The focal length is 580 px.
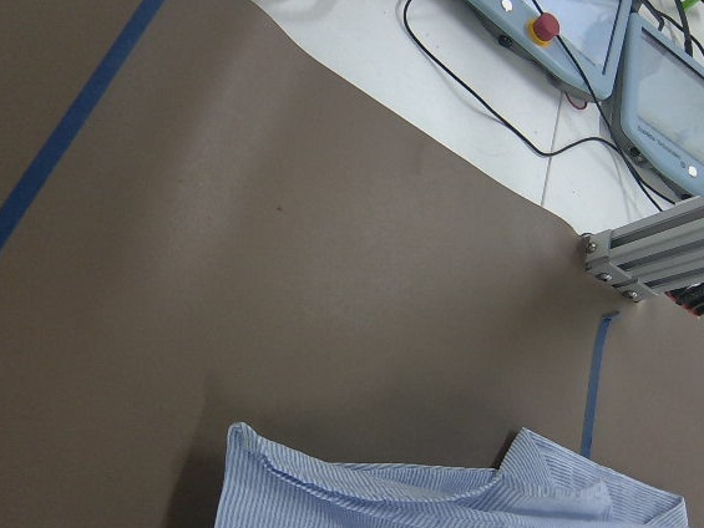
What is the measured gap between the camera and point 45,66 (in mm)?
308

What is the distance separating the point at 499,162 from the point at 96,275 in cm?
45.1

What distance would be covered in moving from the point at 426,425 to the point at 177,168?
214 millimetres

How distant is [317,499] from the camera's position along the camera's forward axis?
292mm

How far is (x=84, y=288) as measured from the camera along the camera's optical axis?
0.939 feet

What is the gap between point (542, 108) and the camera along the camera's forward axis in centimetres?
68.3

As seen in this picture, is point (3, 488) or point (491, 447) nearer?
point (3, 488)

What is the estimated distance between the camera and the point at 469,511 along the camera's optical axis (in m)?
0.334

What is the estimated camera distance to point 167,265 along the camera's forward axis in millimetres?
310

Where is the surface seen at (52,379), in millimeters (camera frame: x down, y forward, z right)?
(54, 269, -139)

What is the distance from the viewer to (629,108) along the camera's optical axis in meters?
0.717

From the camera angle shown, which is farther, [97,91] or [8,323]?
[97,91]

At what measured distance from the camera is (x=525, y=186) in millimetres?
629

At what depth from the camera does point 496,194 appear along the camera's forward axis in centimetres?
44.9

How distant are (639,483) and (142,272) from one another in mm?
386

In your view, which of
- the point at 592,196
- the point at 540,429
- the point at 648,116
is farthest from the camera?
the point at 648,116

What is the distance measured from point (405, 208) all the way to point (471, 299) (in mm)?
79

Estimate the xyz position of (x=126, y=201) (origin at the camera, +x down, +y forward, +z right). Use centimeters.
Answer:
(-3.3, 30.9, -12.0)

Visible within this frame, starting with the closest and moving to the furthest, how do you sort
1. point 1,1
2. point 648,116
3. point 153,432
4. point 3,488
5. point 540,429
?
1. point 3,488
2. point 153,432
3. point 1,1
4. point 540,429
5. point 648,116

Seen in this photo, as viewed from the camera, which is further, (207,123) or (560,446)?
(560,446)

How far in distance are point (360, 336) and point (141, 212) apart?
0.145 m

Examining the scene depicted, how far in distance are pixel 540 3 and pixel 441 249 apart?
439 mm

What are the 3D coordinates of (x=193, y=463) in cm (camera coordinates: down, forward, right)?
(10.0, 28.8, -7.9)
